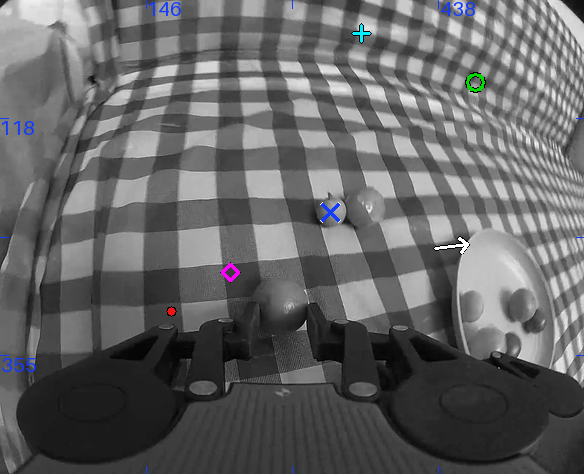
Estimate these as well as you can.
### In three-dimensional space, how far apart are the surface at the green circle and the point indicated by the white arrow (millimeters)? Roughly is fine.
472

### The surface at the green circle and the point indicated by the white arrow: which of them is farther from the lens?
surface at the green circle

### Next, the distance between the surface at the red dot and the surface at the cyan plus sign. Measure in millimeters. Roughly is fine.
469

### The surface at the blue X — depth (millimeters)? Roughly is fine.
226

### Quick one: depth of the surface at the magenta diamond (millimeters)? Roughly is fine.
199

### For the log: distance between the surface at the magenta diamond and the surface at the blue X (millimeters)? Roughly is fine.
97

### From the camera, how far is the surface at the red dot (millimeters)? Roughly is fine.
175

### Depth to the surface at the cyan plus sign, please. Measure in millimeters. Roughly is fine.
333

